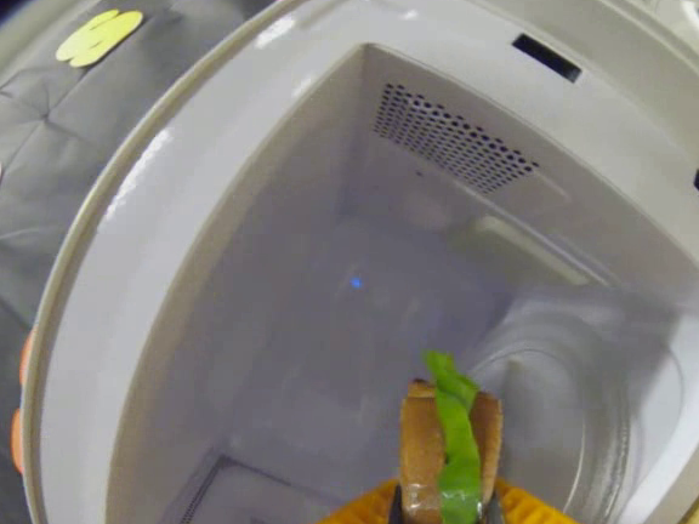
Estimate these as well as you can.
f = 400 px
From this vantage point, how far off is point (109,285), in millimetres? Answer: Around 85 mm.
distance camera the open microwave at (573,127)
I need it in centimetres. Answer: The camera is 9.2 cm from the open microwave at (573,127).
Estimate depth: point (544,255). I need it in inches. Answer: I'd estimate 7.2 in.
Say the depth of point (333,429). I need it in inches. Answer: Close to 14.3 in.
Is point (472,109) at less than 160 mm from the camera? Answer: yes
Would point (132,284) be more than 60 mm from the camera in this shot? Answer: yes
